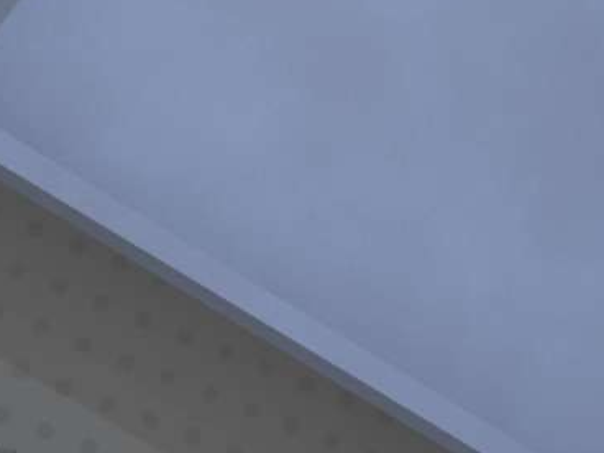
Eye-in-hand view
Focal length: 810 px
how far away is the tray @ (429,145) from point (56,394)
A. 9.3 cm B. 4.3 cm
A.

Along the viewing direction, how far away is point (365,345)?
A. 10.6 cm B. 16.5 cm
B.

For this image, determine the depth of the tray @ (429,145).
A. 17.8 cm B. 8.7 cm C. 74.0 cm D. 36.3 cm
A.

